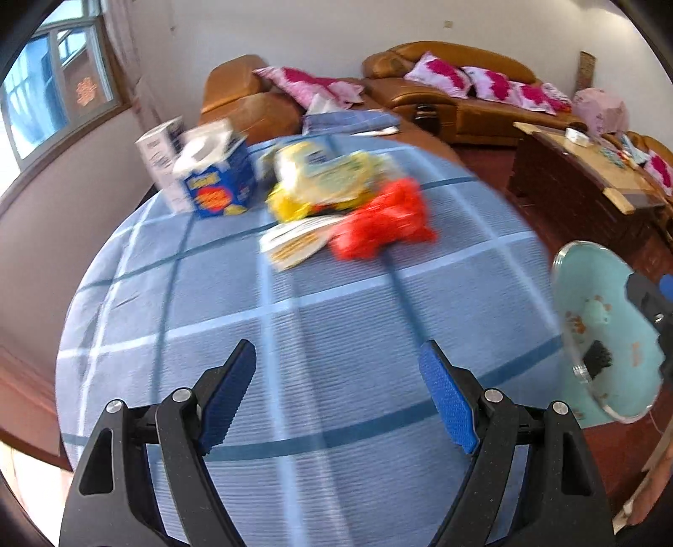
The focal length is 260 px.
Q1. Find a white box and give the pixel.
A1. (162,157)

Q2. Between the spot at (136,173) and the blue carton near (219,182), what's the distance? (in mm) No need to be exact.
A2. 2041 millimetres

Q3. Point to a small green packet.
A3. can't see any small green packet

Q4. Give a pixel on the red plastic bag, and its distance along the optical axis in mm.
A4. (380,224), 200 millimetres

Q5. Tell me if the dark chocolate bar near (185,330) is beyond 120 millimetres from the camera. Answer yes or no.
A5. not in frame

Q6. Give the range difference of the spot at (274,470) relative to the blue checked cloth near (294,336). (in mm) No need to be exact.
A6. -61 millimetres

